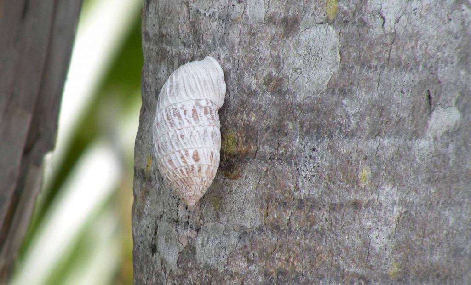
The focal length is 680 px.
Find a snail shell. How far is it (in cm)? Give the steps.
Position in the image: (189, 127)
Edge pixels: (183, 201), (196, 62)
Size in pixels = sqrt((196 - 183)^2 + (201 - 62)^2) = 140 px
Physical size: about 2.5 cm
Distance = focal length * physical size / size in pixels = 680 * 2.5 / 140 = 12.1 cm
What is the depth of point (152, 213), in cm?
13.6
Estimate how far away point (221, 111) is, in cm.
12.6
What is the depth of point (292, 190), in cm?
12.2
